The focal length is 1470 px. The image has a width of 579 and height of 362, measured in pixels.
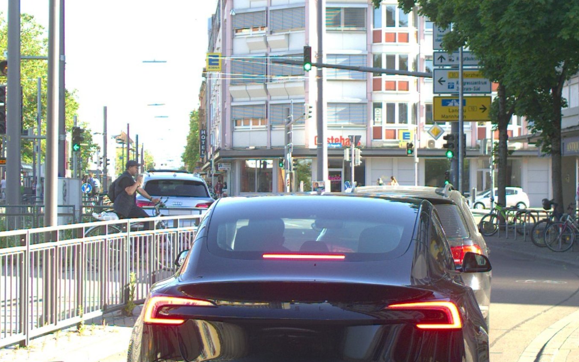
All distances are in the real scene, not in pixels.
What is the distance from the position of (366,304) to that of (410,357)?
1.08ft

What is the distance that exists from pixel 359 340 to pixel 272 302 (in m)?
0.45

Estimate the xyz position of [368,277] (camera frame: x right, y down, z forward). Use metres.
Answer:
(0.37, 0.45, 6.88)

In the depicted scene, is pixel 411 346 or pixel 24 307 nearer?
pixel 411 346

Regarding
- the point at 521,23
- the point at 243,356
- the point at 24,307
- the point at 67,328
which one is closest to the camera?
the point at 243,356

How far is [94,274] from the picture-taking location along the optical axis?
1309 cm

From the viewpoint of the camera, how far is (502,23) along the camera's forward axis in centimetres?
2971

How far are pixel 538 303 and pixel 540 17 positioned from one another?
1102 centimetres

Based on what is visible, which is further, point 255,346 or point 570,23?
point 570,23

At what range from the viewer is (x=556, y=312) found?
56.1ft

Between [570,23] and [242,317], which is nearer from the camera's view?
[242,317]

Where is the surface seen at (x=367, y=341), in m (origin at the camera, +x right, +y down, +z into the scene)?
(0.36, 0.74, 6.82)

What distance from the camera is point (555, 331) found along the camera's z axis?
585 inches

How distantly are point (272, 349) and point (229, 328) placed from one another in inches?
8.7

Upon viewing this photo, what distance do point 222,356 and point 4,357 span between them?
474 cm

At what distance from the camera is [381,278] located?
23.1 feet

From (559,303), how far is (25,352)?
865cm

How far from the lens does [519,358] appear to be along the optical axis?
41.7 ft

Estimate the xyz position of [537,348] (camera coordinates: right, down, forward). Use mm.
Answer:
(2245, 1513, 13403)

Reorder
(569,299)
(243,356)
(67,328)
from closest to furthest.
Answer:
(243,356) → (67,328) → (569,299)

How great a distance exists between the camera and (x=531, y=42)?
2888cm

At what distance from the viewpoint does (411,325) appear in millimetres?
6840

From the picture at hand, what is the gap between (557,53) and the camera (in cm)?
3348
